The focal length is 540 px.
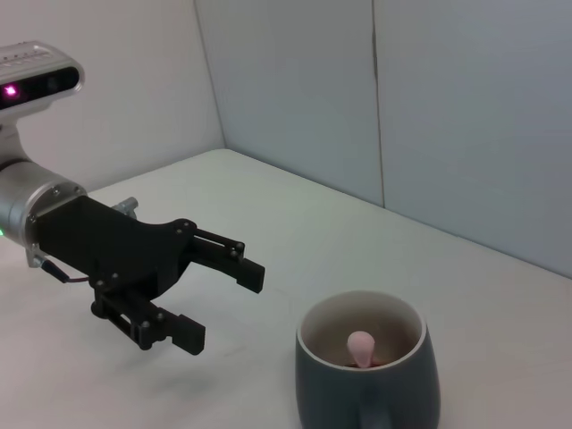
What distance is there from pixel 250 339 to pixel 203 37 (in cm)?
54.3

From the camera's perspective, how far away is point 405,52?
0.529 m

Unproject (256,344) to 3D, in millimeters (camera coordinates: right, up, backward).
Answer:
(-30, -109, -460)

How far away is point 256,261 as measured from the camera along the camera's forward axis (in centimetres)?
58.2

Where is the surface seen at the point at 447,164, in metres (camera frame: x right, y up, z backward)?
(0.156, 0.051, -0.545)

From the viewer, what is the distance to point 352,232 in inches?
24.10

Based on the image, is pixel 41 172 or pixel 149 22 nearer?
pixel 41 172

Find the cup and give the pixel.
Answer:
(367, 369)

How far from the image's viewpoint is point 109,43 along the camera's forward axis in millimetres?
782

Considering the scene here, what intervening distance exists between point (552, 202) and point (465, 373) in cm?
17.7

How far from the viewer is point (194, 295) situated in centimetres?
53.8

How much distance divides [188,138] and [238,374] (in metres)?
0.552

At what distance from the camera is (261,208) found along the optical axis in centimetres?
69.9

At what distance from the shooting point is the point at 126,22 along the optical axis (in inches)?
30.95

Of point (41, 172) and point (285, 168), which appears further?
point (285, 168)

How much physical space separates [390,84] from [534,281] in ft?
0.783

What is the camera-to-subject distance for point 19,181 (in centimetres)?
37.4

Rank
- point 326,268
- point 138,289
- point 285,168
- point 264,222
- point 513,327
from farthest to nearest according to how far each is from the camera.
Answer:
point 285,168 > point 264,222 > point 326,268 > point 513,327 > point 138,289
